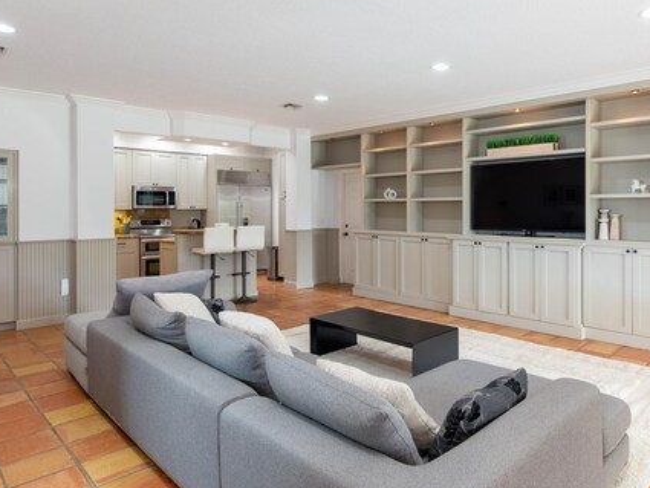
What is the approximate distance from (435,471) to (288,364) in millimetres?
667

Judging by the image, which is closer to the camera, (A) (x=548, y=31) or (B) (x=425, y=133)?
(A) (x=548, y=31)

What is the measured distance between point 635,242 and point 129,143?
24.0ft

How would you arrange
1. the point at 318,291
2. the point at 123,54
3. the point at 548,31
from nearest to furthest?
the point at 548,31, the point at 123,54, the point at 318,291

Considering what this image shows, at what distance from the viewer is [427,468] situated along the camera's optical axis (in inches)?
54.4

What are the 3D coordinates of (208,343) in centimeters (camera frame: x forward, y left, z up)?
(237, 53, -46)

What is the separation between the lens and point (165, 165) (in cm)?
846

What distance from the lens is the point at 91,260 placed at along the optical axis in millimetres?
5930

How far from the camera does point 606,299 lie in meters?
4.53

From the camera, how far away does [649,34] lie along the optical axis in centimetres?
322

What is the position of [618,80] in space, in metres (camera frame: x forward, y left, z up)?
(4.24, -2.77, 1.54)

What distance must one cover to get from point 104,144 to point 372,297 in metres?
3.96

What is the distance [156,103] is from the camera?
589cm

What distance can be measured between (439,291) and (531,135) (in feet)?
7.27

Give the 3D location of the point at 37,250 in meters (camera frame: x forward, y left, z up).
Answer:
(5.73, 3.17, -0.05)

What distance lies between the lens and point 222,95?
5.41 metres

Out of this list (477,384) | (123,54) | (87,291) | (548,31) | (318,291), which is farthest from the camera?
(318,291)

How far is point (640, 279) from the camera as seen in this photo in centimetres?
429

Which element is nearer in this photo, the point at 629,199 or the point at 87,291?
the point at 629,199

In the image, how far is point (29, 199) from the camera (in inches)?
223

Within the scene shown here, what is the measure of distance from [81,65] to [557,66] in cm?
418

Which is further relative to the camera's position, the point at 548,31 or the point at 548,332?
the point at 548,332

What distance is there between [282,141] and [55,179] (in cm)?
317
